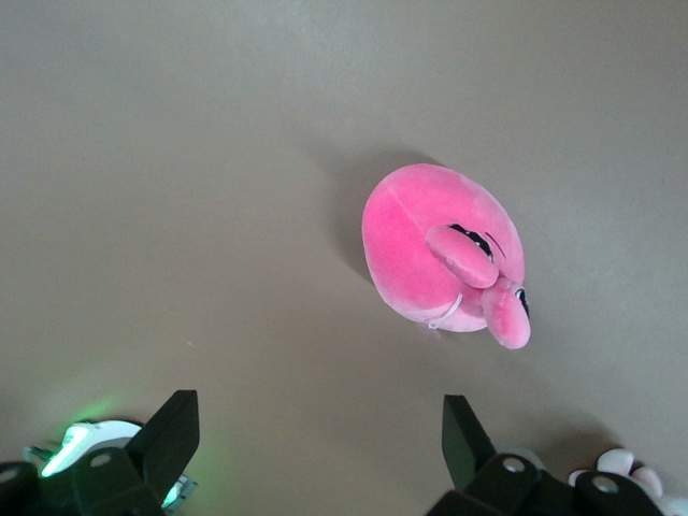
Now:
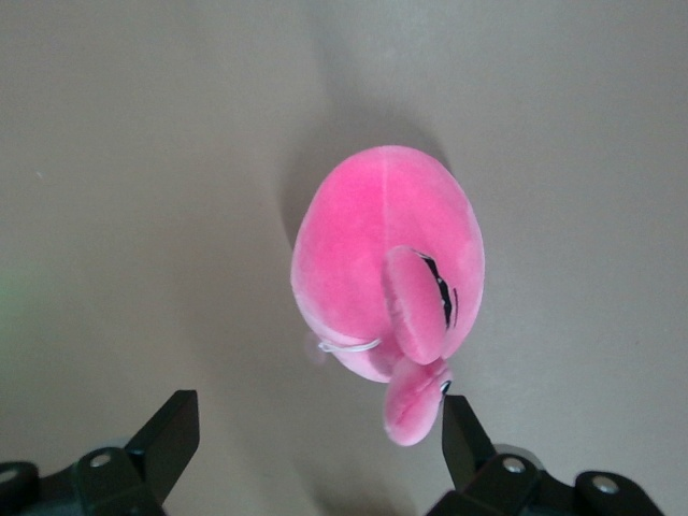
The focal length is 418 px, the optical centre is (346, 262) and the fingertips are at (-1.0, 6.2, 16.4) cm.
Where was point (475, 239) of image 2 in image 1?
[479, 193]
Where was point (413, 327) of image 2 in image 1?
[465, 266]
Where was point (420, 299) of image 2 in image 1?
[459, 248]
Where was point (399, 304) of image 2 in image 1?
[450, 260]
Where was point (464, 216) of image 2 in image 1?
[462, 185]
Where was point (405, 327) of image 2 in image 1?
[462, 269]
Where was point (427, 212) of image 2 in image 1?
[435, 199]
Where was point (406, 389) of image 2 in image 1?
[495, 309]
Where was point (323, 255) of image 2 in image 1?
[391, 268]
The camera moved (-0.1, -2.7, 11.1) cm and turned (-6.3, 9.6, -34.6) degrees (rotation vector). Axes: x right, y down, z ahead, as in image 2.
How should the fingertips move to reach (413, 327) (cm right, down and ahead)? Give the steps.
Same point in image 1: (465, 266)
Lens distortion: small
With the camera's turn undone = (465, 266) rotated by (6.3, -9.6, 34.6) degrees = (387, 268)
Shift in y = 268 − 327 = -59 px
Pixels from centre = 268 − 262 = 6 px
Depth = (focal length × move down − pixels from centre × move ahead) / shift = (418 × (-2.7) − 6 × 11.1) / (-59) = (-1128.6 − 66.6) / (-59) = -1195.2 / (-59) = 20.3 cm
Right of the camera = (x − centre x) × depth / focal length = (413 − 346) × 20.3 / 418 = 3.3 cm
Down from the camera = (y − centre y) × depth / focal length = (327 − 262) × 20.3 / 418 = 3.2 cm
From the fingertips = (right, down, depth) − fingertips = (3.3, 3.2, 20.3) − (-1.0, 6.2, 16.4) = (4.3, -3.0, 3.9) cm
Between the fingers? no
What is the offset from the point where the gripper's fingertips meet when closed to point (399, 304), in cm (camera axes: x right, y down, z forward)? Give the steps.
Same point in image 1: (450, 260)
Lens distortion: small
With the camera's turn undone = (450, 260) rotated by (6.3, -9.6, 34.6) degrees = (379, 255)
Shift in y = 255 − 304 = -49 px
Pixels from centre = 255 − 262 = -7 px
Depth = (focal length × move down − pixels from centre × move ahead) / shift = (418 × (-2.7) − (-7) × 11.1) / (-49) = (-1128.6 − (-77.7)) / (-49) = -1050.9 / (-49) = 21.4 cm
Right of the camera = (x − centre x) × depth / focal length = (399 − 346) × 21.4 / 418 = 2.7 cm
Down from the camera = (y − centre y) × depth / focal length = (304 − 262) × 21.4 / 418 = 2.2 cm
From the fingertips = (right, down, depth) − fingertips = (2.7, 2.2, 21.4) − (-1.0, 6.2, 16.4) = (3.7, -4.0, 5.0) cm
Between the fingers? no
